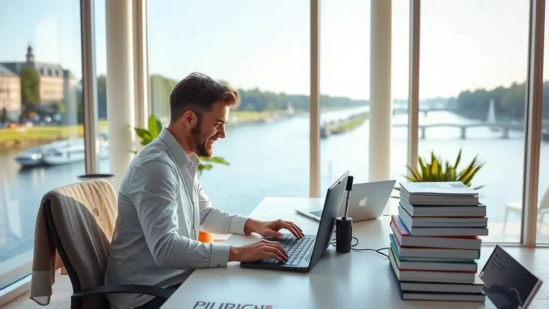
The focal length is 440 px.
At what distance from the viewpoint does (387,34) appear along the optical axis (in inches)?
146

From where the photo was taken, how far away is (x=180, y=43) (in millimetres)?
4074

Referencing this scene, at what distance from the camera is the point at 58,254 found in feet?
5.04

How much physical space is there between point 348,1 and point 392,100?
94 cm

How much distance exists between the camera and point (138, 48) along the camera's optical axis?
13.3ft

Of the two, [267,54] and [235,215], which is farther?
[267,54]

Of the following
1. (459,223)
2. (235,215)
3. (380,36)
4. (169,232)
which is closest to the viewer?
(459,223)

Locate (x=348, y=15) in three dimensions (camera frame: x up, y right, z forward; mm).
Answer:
(1220, 651, 3832)

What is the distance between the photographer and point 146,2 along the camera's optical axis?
13.4 ft

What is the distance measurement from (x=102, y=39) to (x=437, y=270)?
3.61 meters

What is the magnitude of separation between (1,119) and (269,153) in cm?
214

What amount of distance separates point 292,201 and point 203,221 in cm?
71

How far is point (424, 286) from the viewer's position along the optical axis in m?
1.25

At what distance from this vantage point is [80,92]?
3807 millimetres

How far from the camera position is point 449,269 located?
48.9 inches

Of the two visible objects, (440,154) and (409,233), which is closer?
(409,233)

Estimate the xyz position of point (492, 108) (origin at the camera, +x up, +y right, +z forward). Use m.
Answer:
(0.41, 1.93, 3.87)

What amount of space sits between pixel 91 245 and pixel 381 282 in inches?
40.3

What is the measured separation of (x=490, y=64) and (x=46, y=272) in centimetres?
373

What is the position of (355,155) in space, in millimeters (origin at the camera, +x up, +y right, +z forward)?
(-12, 740, 3980)

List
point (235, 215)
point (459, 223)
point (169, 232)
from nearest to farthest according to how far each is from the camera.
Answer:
point (459, 223) < point (169, 232) < point (235, 215)

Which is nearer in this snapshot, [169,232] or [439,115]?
[169,232]

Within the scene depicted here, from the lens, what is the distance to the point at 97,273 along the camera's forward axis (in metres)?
1.57
